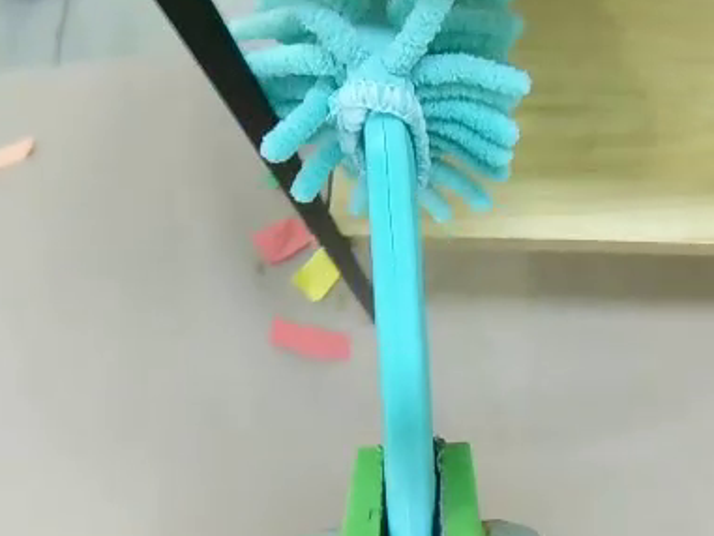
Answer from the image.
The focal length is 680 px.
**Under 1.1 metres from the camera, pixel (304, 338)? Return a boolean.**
true

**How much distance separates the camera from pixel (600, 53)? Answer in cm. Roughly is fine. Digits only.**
27

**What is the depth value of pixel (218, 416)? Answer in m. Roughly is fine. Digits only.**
0.42

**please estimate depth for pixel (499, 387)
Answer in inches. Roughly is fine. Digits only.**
16

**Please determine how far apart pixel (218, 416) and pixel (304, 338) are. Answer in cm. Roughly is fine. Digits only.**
7

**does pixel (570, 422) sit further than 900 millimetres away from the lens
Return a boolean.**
false

